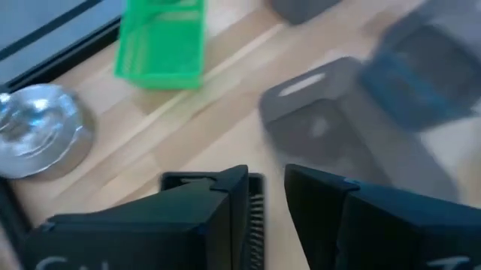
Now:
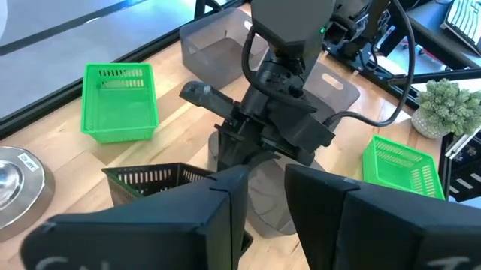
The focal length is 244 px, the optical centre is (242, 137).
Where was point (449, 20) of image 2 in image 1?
out of view
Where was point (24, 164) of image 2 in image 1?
[64, 107]
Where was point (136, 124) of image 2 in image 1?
[184, 68]
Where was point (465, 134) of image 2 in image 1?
out of view
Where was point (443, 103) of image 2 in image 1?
out of view
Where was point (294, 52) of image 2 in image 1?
out of view
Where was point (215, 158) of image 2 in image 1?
[270, 123]
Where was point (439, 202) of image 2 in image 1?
on the gripper
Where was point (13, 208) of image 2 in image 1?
[50, 153]
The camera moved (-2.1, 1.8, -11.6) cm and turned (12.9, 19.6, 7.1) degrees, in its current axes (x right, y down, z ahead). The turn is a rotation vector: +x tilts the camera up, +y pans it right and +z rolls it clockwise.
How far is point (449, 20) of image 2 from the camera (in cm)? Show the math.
In image 1: out of view, so can't triangulate
Depth ≈ 88.0 cm
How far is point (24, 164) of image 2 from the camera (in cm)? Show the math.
In image 1: (64, 107)
Lens distortion: small
Corrected for the turn = (64, 107) rotated by (-12.9, -19.6, -7.1) degrees = (-119, 201)
Disparity in x = -119 - 24 = -143 px
Pixels from centre = -119 - 242 = -361 px
Depth = (focal length * move right - pixels from centre * move ahead) / disparity = (244 * (-2.1) - (-361) * (-11.6)) / (-143) = (-512.4 - 4187.6) / (-143) = -4700 / (-143) = 32.9 cm
